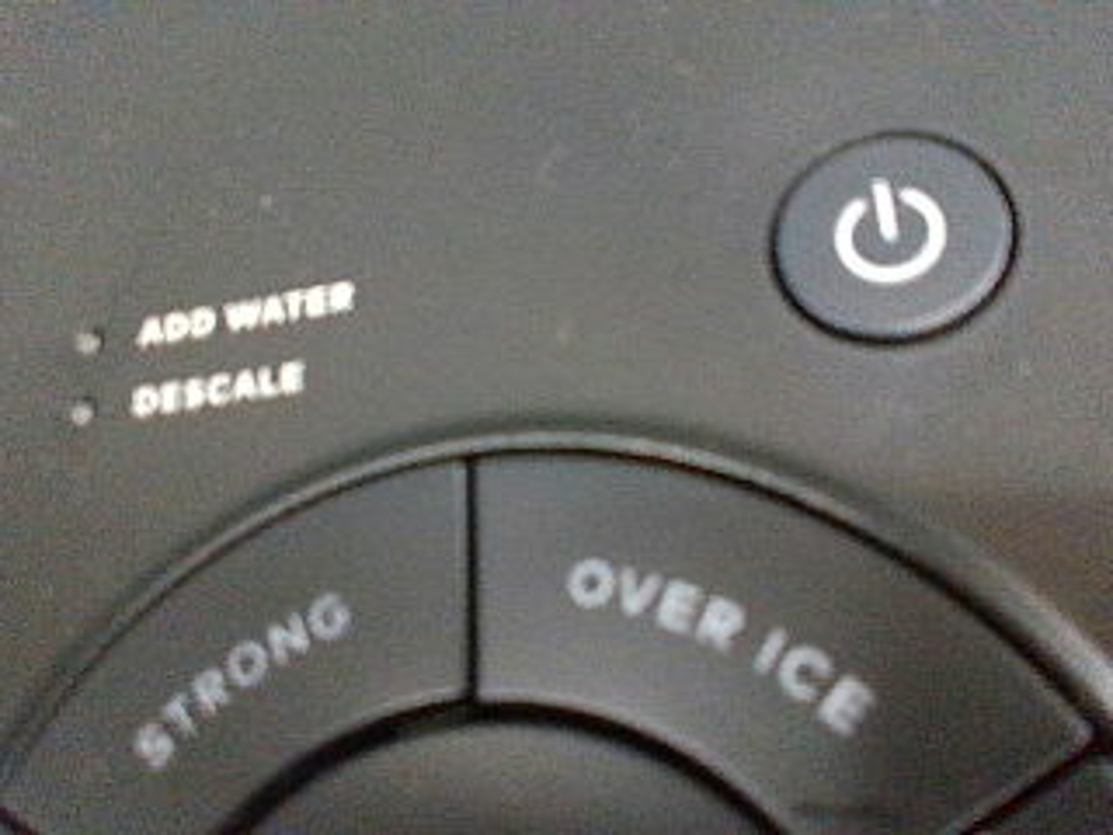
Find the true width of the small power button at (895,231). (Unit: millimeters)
12 mm
